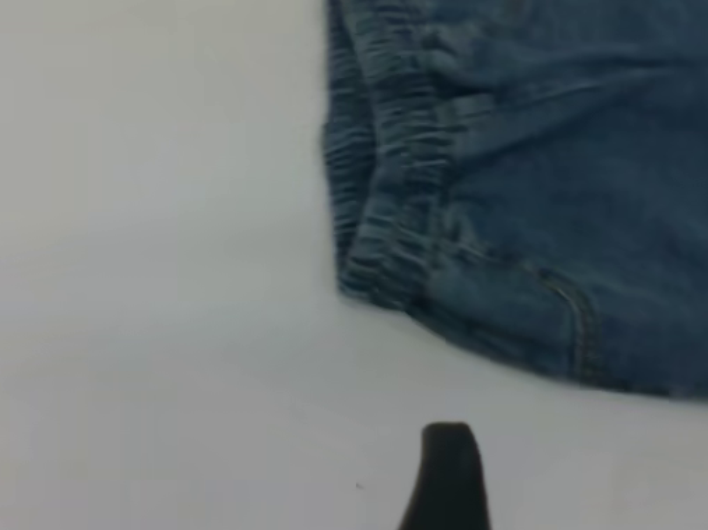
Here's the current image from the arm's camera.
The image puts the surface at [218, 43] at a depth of 54.2 centimetres.
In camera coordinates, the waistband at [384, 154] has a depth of 46.7 centimetres.
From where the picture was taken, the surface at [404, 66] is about 48.1 centimetres away.
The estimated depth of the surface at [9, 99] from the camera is 51.6 centimetres.
